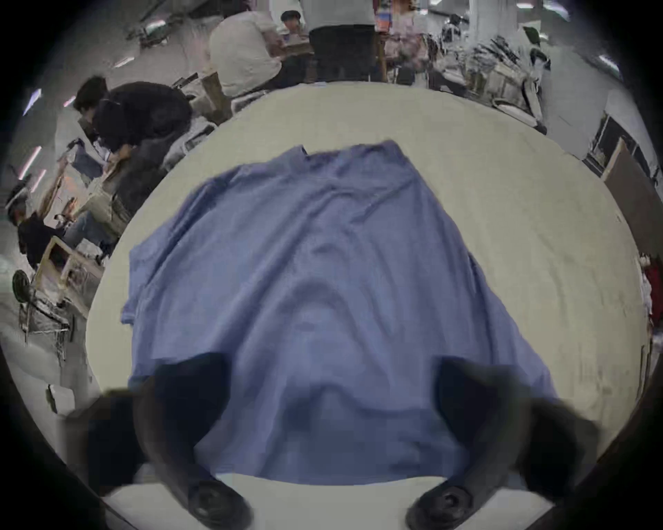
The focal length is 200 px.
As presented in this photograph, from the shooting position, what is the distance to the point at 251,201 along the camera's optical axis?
23.5 cm

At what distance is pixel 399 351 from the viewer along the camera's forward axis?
0.12 metres

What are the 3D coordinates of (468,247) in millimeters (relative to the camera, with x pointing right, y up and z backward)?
(146, 19, -179)

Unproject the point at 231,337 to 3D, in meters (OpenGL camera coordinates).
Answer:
(-0.077, -0.055, -0.132)

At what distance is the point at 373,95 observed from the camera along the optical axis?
0.46m

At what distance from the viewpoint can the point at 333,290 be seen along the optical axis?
17.4 centimetres

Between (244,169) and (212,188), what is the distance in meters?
0.06

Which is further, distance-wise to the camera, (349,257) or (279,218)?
(279,218)

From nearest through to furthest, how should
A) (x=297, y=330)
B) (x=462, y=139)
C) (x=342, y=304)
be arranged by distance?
(x=297, y=330), (x=342, y=304), (x=462, y=139)

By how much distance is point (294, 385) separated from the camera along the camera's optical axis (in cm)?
11.7

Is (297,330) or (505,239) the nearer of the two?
(297,330)

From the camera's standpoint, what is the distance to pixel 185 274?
0.657 feet

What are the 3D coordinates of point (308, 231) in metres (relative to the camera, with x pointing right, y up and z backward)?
(-0.023, 0.035, -0.195)

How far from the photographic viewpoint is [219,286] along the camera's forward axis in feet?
0.52

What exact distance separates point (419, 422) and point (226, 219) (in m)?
0.29

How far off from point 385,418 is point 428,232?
0.585ft

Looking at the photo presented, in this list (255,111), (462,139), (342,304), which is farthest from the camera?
(255,111)

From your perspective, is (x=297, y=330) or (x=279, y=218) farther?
(x=279, y=218)

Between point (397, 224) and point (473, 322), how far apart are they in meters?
0.13

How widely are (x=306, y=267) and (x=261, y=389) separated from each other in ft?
0.37

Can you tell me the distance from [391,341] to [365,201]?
5.76 inches

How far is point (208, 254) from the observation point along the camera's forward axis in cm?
20.4

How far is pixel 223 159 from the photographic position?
0.35 metres
